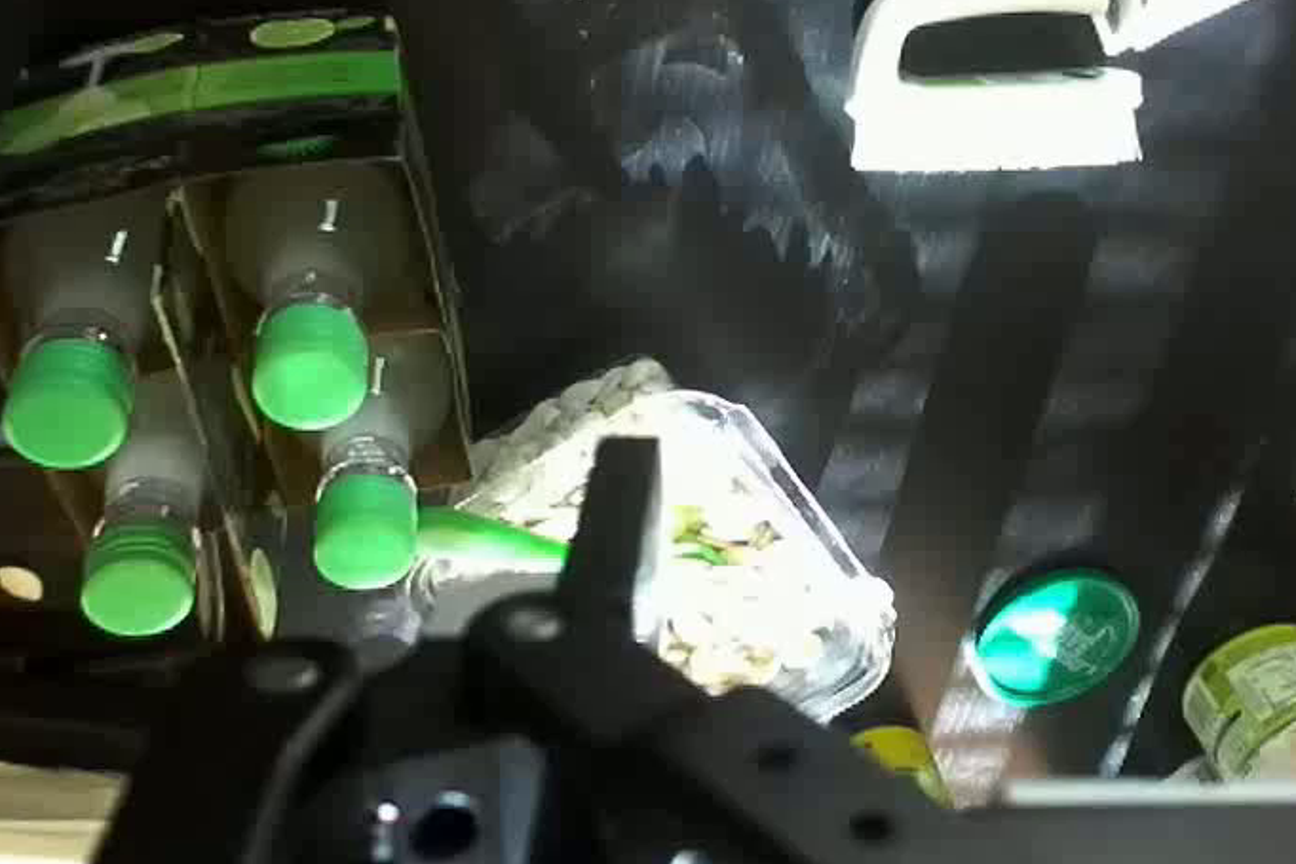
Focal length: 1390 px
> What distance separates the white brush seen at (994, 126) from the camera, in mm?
513 mm
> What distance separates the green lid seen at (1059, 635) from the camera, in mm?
703 mm
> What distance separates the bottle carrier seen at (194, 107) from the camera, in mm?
401 mm
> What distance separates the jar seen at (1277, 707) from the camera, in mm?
729 mm
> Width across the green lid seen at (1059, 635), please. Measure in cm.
8.5 cm
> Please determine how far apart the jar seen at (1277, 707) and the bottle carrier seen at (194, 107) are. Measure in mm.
600 mm
